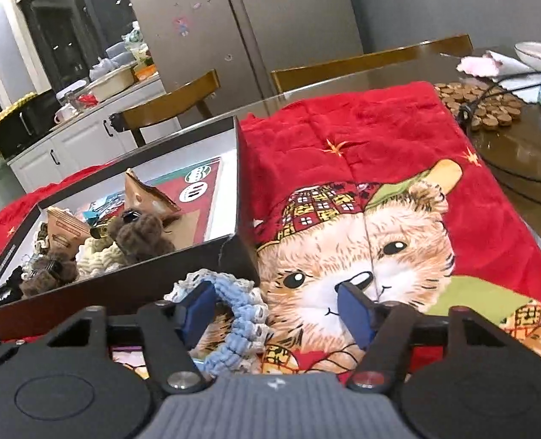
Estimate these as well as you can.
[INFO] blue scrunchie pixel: (x=238, y=324)
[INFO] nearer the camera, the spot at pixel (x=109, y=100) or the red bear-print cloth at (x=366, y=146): The red bear-print cloth at (x=366, y=146).
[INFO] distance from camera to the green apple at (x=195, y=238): Not in this picture.
